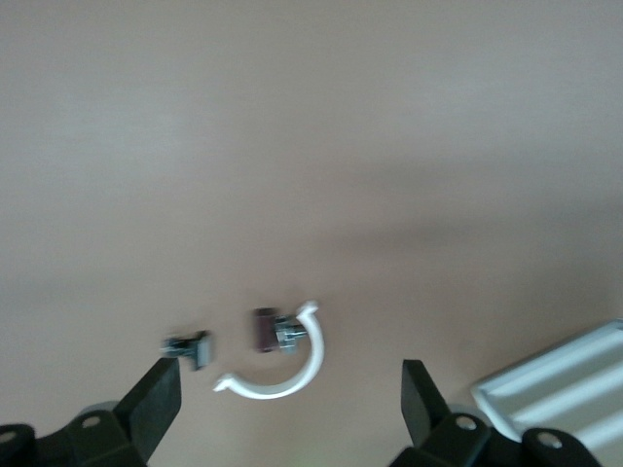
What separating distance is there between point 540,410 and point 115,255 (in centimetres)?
66.1

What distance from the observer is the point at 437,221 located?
57.0 centimetres

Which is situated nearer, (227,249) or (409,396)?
(409,396)

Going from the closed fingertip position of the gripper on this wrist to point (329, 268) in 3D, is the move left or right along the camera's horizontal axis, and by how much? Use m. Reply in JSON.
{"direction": "right", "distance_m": 0.033}

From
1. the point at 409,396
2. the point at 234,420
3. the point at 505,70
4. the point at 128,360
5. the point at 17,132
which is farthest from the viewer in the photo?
the point at 234,420

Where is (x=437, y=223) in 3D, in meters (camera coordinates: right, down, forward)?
(0.186, -0.022, 0.570)

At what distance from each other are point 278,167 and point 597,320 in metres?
0.598

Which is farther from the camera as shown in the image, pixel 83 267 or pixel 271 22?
pixel 83 267

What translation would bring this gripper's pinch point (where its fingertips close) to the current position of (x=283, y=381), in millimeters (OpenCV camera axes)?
(-39, 169, 439)

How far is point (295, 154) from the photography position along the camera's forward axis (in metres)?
0.525

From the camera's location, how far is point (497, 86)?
53.3 centimetres

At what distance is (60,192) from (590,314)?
84.7 centimetres

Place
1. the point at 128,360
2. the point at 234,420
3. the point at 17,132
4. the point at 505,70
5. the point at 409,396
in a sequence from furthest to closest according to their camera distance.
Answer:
1. the point at 234,420
2. the point at 128,360
3. the point at 505,70
4. the point at 17,132
5. the point at 409,396

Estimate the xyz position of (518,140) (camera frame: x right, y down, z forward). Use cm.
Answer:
(30.2, -14.4, 55.5)

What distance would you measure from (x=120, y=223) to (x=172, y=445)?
1.214 ft

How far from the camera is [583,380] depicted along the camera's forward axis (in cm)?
56.9

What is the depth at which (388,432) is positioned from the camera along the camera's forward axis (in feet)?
2.122

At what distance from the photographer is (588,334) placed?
63.7 cm

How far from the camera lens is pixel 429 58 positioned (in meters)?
0.515

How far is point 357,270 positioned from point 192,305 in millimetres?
253

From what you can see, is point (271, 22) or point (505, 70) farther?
point (505, 70)

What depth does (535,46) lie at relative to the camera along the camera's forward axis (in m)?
0.527

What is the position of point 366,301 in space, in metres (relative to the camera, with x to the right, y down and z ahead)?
(0.081, 0.099, 0.587)

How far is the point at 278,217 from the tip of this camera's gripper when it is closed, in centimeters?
39.2

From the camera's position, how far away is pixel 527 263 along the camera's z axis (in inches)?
23.73

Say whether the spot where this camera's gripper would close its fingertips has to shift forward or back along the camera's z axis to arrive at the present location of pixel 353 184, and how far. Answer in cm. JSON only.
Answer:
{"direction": "forward", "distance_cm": 37.9}

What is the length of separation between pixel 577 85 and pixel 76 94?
2.276 feet
